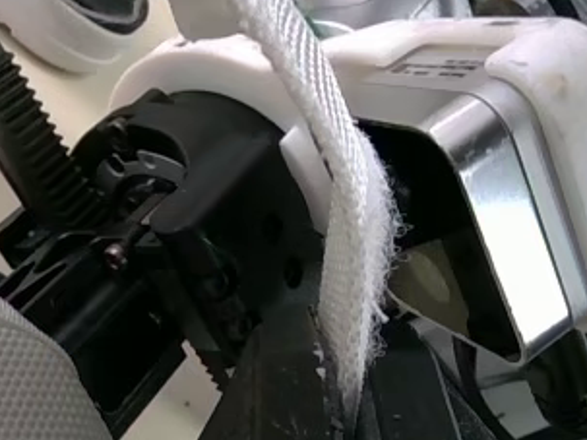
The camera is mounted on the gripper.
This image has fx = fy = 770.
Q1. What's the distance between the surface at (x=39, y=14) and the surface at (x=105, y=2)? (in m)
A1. 0.028 meters

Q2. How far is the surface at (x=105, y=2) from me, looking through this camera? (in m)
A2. 0.287 meters

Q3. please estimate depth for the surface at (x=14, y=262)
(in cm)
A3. 14.6 centimeters

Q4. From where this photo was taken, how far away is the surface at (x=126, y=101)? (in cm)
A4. 15.8 centimeters

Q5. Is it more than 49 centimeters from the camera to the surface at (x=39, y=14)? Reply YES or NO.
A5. NO

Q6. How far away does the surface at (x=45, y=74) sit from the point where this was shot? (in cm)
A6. 28.2 centimeters

